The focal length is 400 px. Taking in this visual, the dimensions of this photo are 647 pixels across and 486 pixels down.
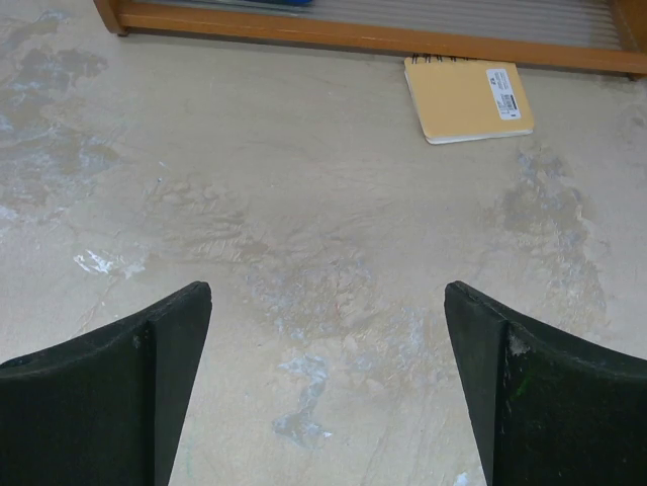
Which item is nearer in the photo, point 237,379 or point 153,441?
point 153,441

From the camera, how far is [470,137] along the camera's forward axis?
0.335m

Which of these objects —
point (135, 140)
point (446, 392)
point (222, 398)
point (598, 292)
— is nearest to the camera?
point (222, 398)

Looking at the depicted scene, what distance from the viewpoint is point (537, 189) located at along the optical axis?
1.103 feet

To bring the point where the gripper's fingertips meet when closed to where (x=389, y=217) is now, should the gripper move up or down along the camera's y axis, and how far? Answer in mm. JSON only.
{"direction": "up", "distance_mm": 40}

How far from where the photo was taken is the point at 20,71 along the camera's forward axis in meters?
0.298

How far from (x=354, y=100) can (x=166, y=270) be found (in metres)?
0.203

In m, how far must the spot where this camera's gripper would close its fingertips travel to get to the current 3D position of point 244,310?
0.137

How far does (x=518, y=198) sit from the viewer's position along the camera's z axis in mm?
331

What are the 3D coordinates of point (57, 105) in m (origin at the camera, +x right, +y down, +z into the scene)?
(-0.205, -0.107, 0.294)

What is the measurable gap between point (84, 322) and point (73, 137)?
138 mm

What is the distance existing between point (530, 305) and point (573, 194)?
112 mm

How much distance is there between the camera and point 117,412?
0.278 feet

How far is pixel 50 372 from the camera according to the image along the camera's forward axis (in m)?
0.067

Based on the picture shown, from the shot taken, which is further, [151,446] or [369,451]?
[369,451]

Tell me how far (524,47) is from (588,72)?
0.272 ft

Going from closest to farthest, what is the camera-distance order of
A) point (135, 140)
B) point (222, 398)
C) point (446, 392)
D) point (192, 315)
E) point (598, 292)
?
point (192, 315)
point (222, 398)
point (446, 392)
point (135, 140)
point (598, 292)

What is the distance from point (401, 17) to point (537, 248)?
0.787ft

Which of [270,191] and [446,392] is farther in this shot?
[270,191]

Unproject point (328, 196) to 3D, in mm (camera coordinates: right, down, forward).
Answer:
(-2, -39, 305)

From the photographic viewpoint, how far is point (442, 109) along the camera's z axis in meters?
0.335

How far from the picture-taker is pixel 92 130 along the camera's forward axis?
29.2 centimetres

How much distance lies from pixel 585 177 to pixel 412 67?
0.594ft

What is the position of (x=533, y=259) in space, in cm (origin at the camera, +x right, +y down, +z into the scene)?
(16.3, 0.9, 31.6)

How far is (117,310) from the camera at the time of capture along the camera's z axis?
259 mm

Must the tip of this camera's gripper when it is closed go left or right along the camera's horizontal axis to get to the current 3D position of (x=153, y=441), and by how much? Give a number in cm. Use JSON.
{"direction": "left", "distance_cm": 4.5}

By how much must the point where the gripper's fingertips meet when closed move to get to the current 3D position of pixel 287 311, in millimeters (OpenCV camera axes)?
(-28, 28, 126)
